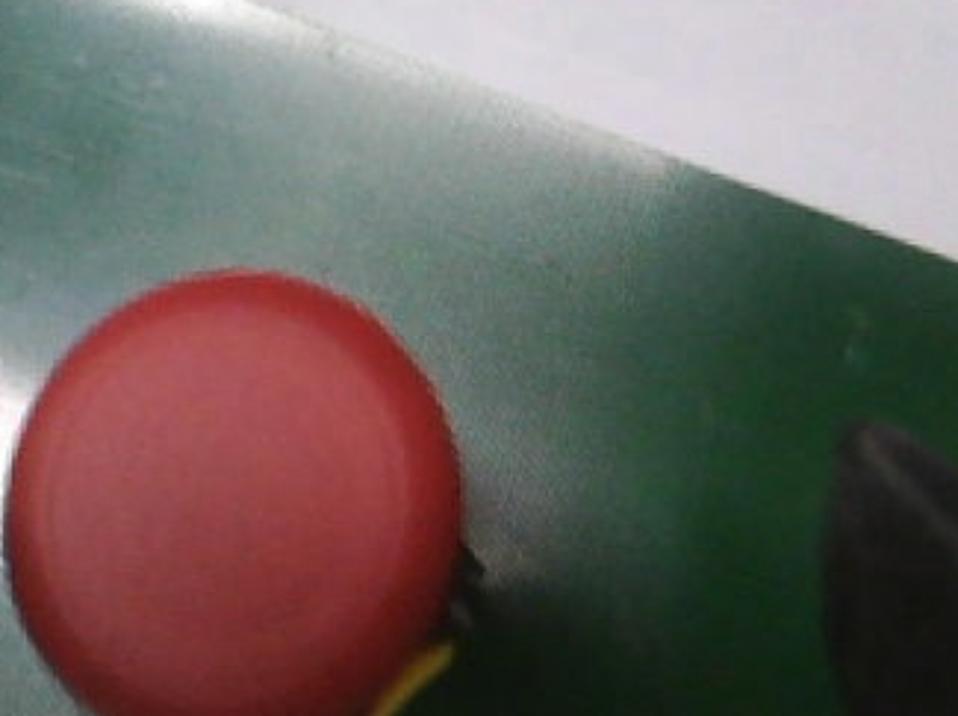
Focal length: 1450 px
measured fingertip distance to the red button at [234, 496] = 1.9 cm.
